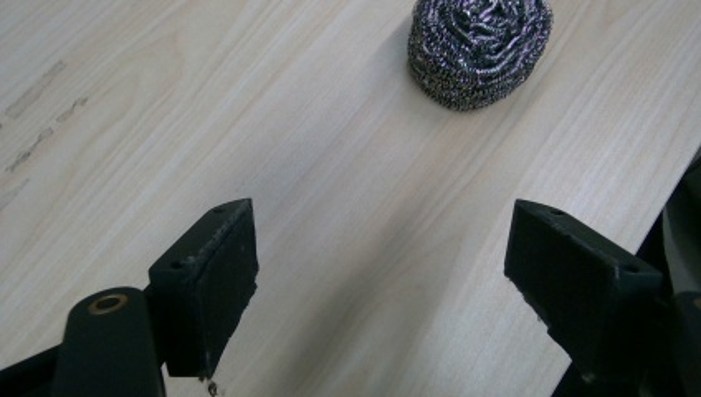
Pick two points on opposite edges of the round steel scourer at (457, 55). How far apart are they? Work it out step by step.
Actual size ≈ 5.5 cm
Edge pixels: (409, 55), (539, 55)
Apparent size = 539 - 409 = 130 px
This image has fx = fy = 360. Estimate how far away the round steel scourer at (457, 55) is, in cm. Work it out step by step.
Distance from the camera = focal length · actual size / apparent size = 360 · 5.5 / 130 = 15.2 cm
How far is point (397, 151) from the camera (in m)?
0.176
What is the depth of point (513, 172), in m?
0.172
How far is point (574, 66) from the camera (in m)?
0.183
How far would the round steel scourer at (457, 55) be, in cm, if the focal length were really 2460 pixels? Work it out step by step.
Distance from the camera = focal length · actual size / apparent size = 2460 · 5.5 / 130 = 104.1 cm
